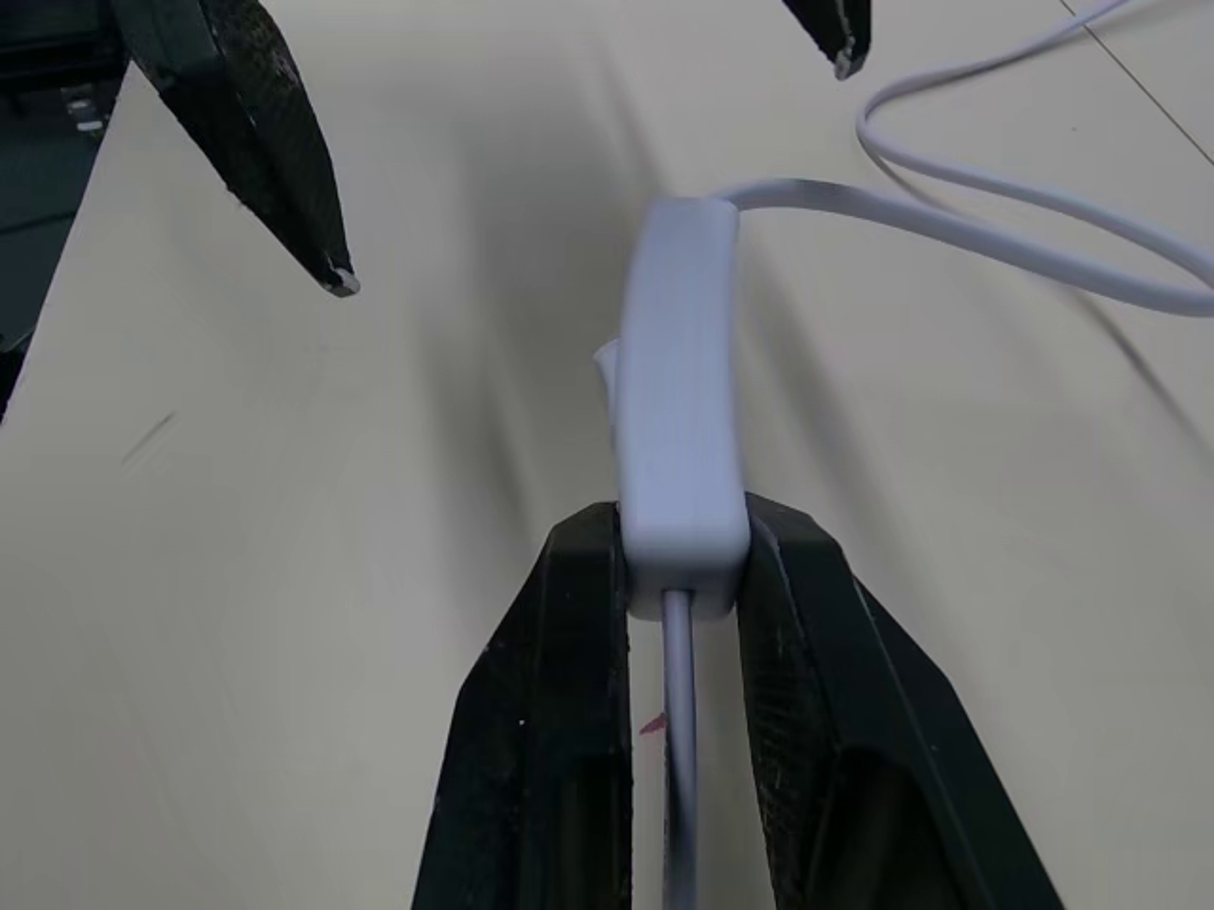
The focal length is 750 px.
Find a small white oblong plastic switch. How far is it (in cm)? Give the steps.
Location: (685, 526)
Edges: (613, 410), (733, 407)
Apparent size = √((733 − 613)² + (410 − 407)²) = 120 px
Real size ≈ 1.4 cm
Distance from the camera = focal length × real size / apparent size = 750 × 1.4 / 120 = 8.8 cm
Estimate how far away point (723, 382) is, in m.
0.09
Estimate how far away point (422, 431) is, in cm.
19.4
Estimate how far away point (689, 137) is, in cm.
26.3
